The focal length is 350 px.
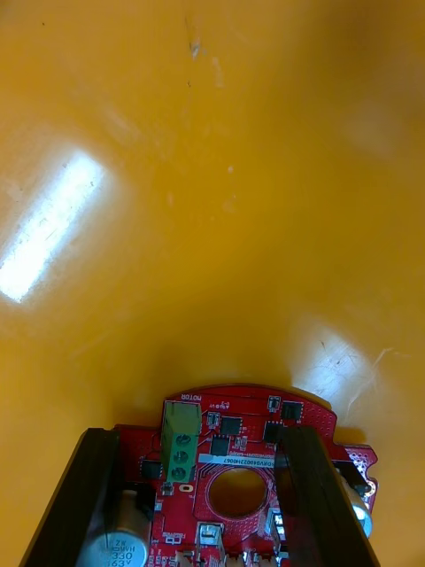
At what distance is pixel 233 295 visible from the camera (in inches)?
3.80

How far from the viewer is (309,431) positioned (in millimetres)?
96

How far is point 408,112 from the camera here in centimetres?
8.3

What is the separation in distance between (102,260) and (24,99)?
41 mm

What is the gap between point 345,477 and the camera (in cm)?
10.4

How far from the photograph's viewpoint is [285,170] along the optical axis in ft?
0.283

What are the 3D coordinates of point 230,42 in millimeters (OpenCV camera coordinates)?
(6, -52, 77)

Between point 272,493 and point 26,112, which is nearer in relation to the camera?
point 26,112

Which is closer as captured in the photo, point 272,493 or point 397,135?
point 397,135

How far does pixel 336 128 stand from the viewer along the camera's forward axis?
0.084m

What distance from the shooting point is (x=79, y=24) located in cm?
7.5

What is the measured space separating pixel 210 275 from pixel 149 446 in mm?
59

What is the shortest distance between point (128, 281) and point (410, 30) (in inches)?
3.51

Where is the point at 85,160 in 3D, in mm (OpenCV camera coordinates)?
(-29, -28, 84)

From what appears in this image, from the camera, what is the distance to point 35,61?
7.7cm

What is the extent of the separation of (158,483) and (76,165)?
0.321 feet

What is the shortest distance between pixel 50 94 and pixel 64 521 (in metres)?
0.093

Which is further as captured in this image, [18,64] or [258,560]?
[258,560]

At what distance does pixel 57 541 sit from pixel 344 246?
0.093 meters

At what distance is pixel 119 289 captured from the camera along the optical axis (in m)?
0.095

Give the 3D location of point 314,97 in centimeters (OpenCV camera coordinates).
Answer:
(2.6, -4.2, 8.1)
